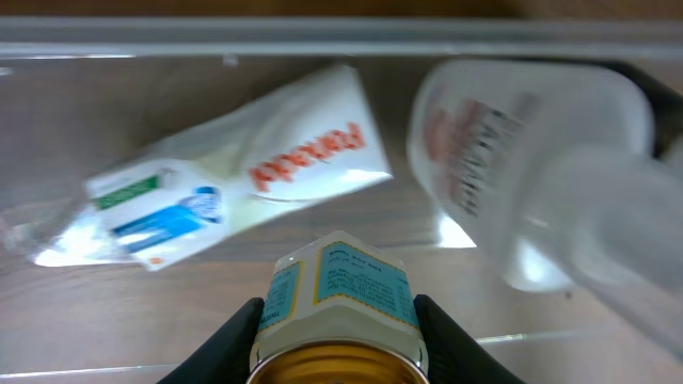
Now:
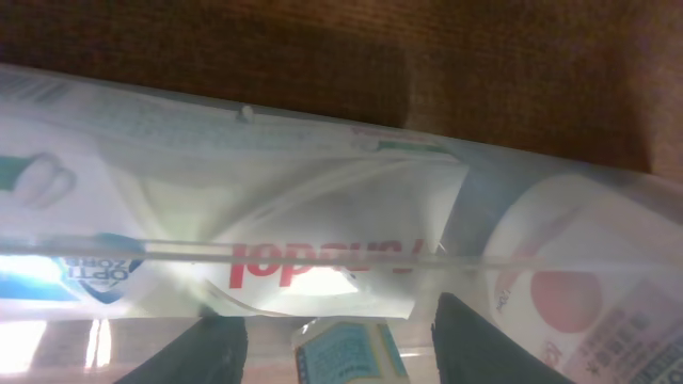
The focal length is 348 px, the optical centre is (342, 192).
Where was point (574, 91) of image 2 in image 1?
out of view
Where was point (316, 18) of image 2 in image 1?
out of view
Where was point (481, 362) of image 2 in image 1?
on the gripper
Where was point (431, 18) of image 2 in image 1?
out of view
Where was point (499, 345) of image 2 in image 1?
on the gripper
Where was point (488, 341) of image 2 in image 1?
on the gripper
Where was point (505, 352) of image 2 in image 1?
on the gripper
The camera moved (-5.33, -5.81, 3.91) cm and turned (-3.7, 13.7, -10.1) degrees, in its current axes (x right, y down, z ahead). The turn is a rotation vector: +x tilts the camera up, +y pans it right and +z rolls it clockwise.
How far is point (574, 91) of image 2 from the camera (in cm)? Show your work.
Match in image 1: out of view, so can't triangulate
Depth by eye ≈ 11.7 cm
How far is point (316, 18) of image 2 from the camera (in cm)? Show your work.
Match in image 1: out of view, so can't triangulate
Depth by eye ≈ 8.8 cm
